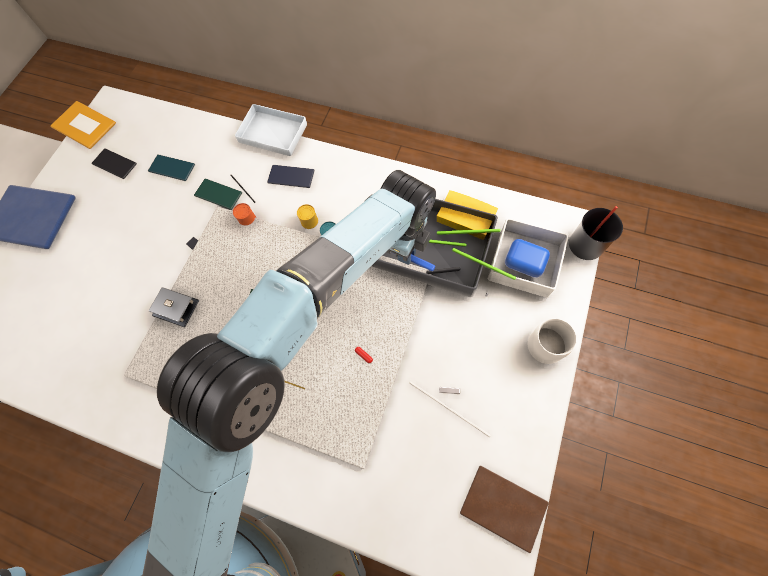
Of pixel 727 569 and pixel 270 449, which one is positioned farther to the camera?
pixel 727 569

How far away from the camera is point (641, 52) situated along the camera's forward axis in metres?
1.55

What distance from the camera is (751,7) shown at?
1319 mm

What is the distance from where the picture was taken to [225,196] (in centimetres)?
128.0

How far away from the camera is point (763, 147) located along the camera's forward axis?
67.63 inches

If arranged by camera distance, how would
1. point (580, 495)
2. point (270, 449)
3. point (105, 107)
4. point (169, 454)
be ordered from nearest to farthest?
point (169, 454), point (270, 449), point (105, 107), point (580, 495)

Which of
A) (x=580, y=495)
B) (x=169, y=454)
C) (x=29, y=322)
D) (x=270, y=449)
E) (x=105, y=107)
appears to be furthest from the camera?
(x=580, y=495)

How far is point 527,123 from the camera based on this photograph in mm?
2011

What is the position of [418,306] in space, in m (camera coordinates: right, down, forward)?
(0.087, 0.047, 1.122)

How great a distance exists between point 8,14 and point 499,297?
10.224 feet

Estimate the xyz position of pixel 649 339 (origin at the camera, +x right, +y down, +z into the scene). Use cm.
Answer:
(109.1, 21.2, 182.7)

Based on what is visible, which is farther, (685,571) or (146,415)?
(685,571)

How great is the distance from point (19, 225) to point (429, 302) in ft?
3.89

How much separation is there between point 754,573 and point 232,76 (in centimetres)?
311.3

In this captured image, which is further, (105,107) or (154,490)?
(154,490)

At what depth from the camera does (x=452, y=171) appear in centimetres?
217.9

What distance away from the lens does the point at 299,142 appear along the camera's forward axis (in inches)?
52.97

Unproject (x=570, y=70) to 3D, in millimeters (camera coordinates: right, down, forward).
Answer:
(714, -833, 1703)

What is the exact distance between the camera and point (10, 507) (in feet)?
5.67

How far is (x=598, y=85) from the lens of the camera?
172.0cm

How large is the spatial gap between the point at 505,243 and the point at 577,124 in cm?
107.6

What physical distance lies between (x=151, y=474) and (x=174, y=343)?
939 millimetres

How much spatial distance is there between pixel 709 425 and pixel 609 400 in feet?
1.21
